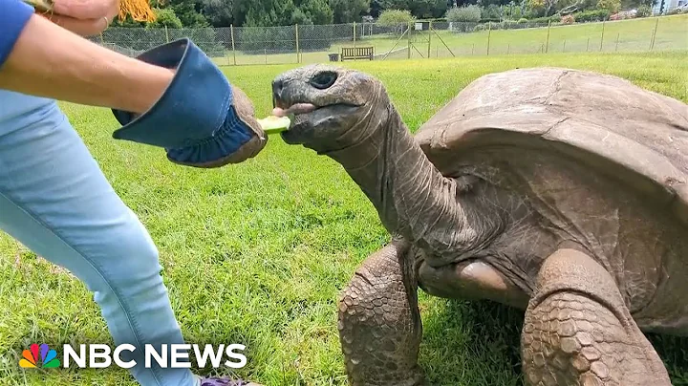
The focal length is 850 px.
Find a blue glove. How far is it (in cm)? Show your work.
Location: (195, 113)
Opposite edges: (138, 57), (254, 155)
Size in the image = sqrt((254 - 138)**2 + (155 - 57)**2) = 152 px
Actual size ~ 19.0 cm
Distance = focal length * actual size / size in the image = 850 * 19.0 / 152 = 106.2 cm
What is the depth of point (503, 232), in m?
1.549
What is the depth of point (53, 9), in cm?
121.7
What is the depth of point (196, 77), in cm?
103.7
